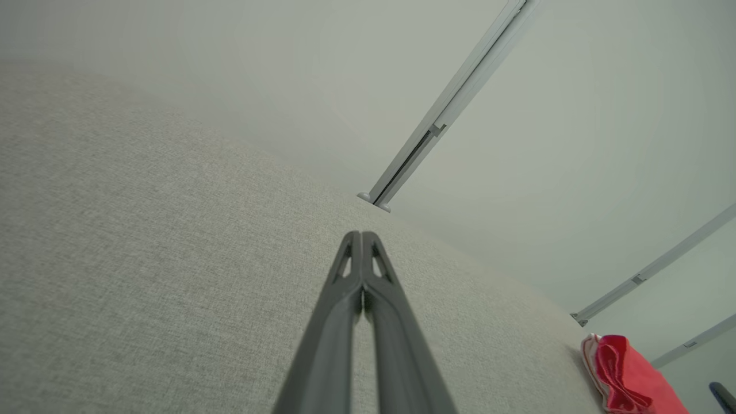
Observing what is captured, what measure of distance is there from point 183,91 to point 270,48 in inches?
8.72

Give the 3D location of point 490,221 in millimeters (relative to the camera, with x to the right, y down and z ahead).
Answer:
(374, 0, 866)

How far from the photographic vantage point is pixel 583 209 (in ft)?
2.847

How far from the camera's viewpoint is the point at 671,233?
0.951 metres

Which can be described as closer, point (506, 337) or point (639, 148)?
point (506, 337)

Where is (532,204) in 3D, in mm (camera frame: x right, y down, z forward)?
(493, -51, 844)

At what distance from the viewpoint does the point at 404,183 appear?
776 millimetres

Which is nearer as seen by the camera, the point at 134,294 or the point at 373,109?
the point at 134,294

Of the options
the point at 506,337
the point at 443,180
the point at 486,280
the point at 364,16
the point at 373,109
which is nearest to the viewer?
the point at 506,337

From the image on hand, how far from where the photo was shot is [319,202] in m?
0.355

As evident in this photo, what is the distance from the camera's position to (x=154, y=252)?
0.182 meters

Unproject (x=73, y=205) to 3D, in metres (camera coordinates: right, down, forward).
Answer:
(-0.193, -0.011, 0.173)

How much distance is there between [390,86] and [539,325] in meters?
0.564

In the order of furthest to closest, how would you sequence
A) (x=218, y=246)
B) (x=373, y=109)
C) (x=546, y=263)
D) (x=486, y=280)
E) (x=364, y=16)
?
(x=546, y=263)
(x=373, y=109)
(x=364, y=16)
(x=486, y=280)
(x=218, y=246)

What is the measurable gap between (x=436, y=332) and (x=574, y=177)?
779mm

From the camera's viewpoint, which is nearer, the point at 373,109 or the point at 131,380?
the point at 131,380

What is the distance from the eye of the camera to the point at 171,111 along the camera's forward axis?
1.092 feet

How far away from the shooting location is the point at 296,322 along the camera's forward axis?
20.3 centimetres

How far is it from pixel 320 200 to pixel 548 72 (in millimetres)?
649

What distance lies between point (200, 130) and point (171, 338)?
26.9 cm

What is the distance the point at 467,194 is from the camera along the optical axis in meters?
0.811

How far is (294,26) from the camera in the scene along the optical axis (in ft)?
1.845

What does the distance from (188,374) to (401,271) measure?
0.225 m
